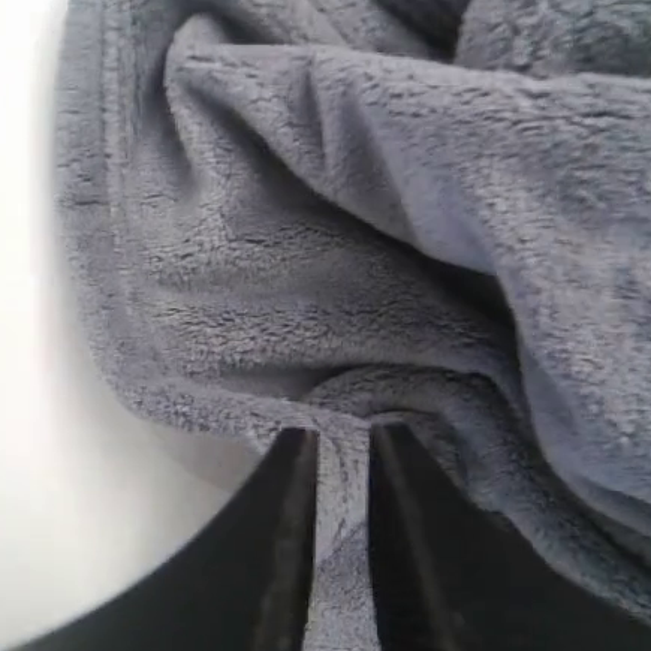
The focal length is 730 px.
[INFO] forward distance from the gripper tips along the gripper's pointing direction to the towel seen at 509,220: 2.2 in
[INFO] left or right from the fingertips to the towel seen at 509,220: right
